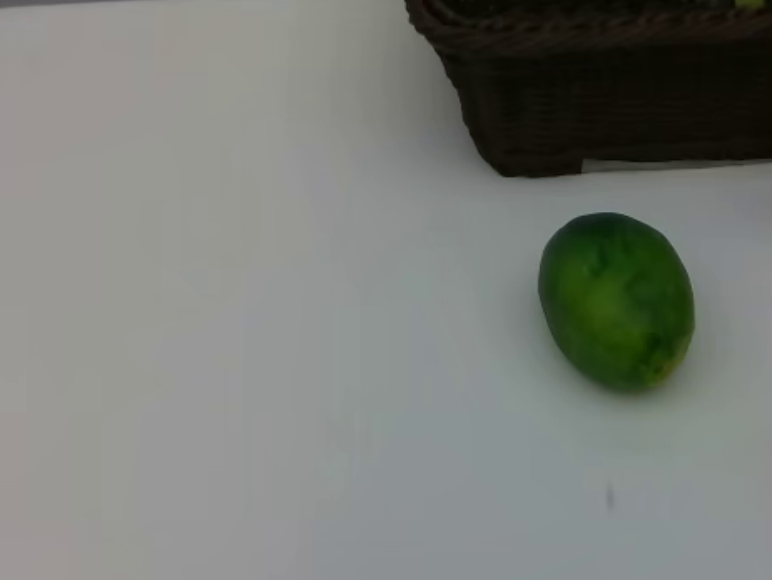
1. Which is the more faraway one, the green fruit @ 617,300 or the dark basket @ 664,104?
The dark basket
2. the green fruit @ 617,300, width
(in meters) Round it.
0.06 m
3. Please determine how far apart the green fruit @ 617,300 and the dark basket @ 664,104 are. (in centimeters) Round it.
13 cm
